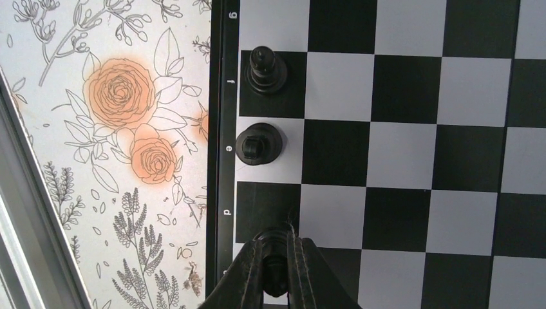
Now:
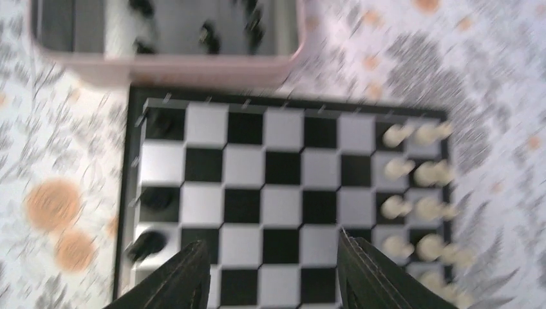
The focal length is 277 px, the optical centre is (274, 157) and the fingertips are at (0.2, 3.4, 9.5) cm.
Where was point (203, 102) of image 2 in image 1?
out of view
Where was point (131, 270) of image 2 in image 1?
[234, 179]
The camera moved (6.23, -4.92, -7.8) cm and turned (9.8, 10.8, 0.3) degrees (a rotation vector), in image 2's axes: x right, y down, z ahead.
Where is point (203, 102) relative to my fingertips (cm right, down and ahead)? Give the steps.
In image 1: out of view, so can't triangulate
Depth by eye: about 22.5 cm
Right of the camera = (x - centre x) * depth / focal length = (203 - 274) * 22.5 / 277 = -5.8 cm
Down from the camera = (y - centre y) * depth / focal length = (102 - 157) * 22.5 / 277 = -4.5 cm
From the fingertips = (right, down, depth) - fingertips = (-5.8, -4.5, 22.5) - (0.2, 3.4, 9.5) = (-6.0, -7.9, 13.0) cm
If I closed now, would that point be between the fingertips? no
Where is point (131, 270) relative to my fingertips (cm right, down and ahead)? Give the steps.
In image 1: (234, 179)
Lens distortion: small
With the camera's turn undone = (234, 179) rotated by (-9.8, -10.8, -0.3) degrees = (177, 231)
Shift in x = 177 - 131 = 46 px
Pixels from centre = 177 - 274 = -97 px
Depth = (focal length * move right - pixels from centre * move ahead) / shift = (277 * 6.23 - (-97) * (-7.8)) / 46 = (1725.71 - 756.6) / 46 = 969.11 / 46 = 21.1 cm
Right of the camera: about -11.0 cm
Down from the camera: about 8.7 cm
From the fingertips = (right, down, depth) - fingertips = (-11.0, 8.7, 21.1) - (0.2, 3.4, 9.5) = (-11.2, 5.3, 11.6) cm
If I closed now, would that point be between the fingertips? no
